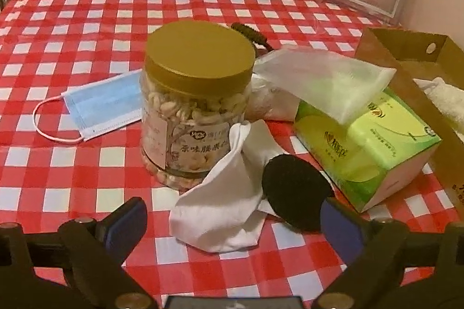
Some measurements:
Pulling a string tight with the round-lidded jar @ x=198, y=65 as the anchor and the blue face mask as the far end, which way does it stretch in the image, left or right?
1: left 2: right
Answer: 1: left
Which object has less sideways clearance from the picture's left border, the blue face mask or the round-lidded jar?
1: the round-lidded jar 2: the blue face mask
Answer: 2: the blue face mask
